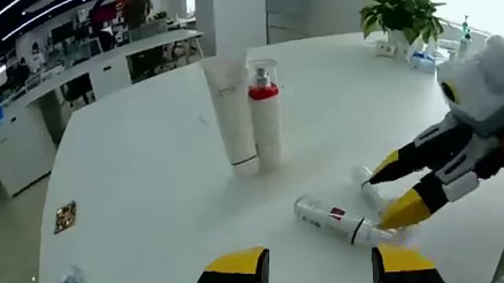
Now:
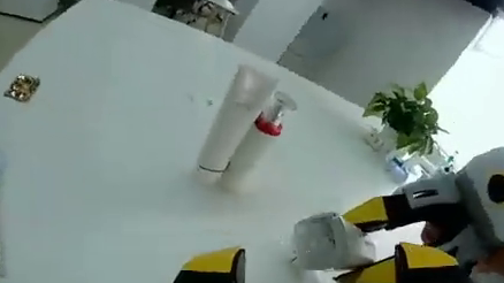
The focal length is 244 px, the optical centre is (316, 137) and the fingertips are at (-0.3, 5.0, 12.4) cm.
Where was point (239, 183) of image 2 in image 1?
[276, 156]
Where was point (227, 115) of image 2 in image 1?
[222, 107]
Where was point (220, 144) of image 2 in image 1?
[234, 134]
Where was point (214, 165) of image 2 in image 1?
[244, 154]
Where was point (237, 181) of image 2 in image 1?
[272, 155]
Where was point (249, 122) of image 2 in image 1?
[245, 101]
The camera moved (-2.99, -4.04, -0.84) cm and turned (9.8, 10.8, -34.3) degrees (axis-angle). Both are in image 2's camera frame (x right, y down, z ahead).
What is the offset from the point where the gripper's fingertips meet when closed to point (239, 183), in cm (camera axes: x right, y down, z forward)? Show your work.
Same point in image 1: (276, 156)
Lens distortion: too large to triangulate
Depth ~ 35.2 cm
Right of the camera ~ -11.7 cm
Down from the camera ~ 6.9 cm
Offset = (right, down, depth) - fingertips = (-11.7, 6.9, 35.2) - (-0.3, 5.0, 12.4) = (-11.4, 1.9, 22.8) cm
Between the fingers? no
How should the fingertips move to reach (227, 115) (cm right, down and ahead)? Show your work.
Same point in image 1: (222, 107)
Lens distortion: too large to triangulate
Depth ~ 27.1 cm
Right of the camera ~ -10.5 cm
Down from the camera ~ -2.6 cm
Offset = (right, down, depth) - fingertips = (-10.5, -2.6, 27.1) - (-0.3, 5.0, 12.4) = (-10.2, -7.6, 14.7) cm
Between the fingers? no
